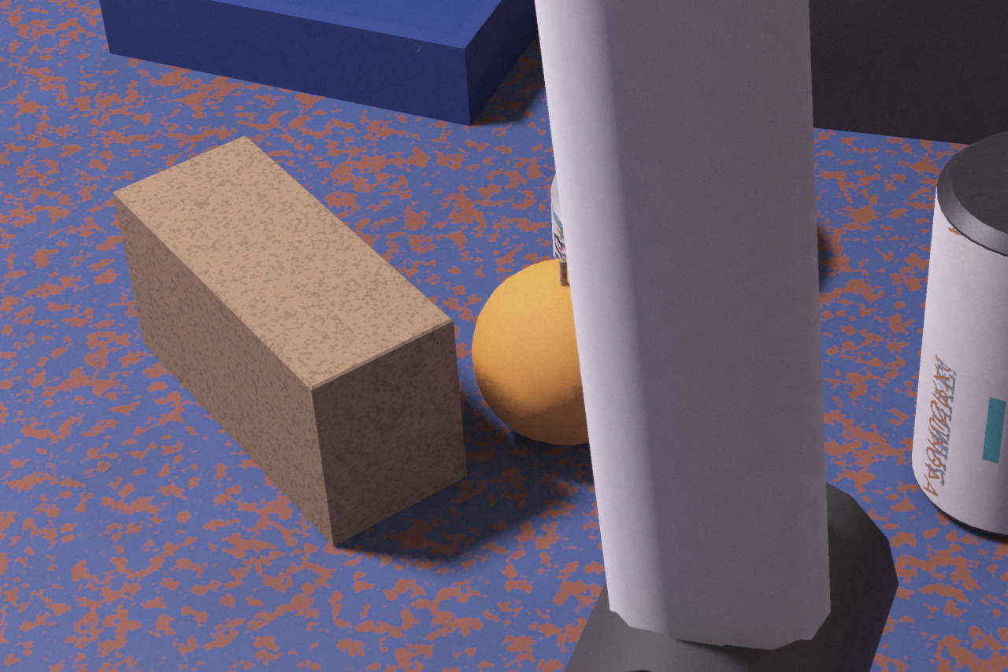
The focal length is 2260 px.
Comparing how far the surface at (647, 609) and the surface at (268, 419) are from the camera, the farther is the surface at (268, 419).
Of the surface at (915, 69) and the box at (294, 337), the one with the larger depth is the surface at (915, 69).
distance from the box at (294, 337) to the surface at (915, 69) is roughly 11.8 in
The surface at (578, 68) appears at a camera distance of 17.5 in.
Going straight from the surface at (578, 68) to the surface at (213, 249) covers 13.2 in.
In camera coordinates, the surface at (213, 249) has a depth of 29.9 in.
From the viewpoint of this photo, the surface at (767, 407) is 19.5 in away.
The distance from the camera to the surface at (965, 493) is 28.7 in.
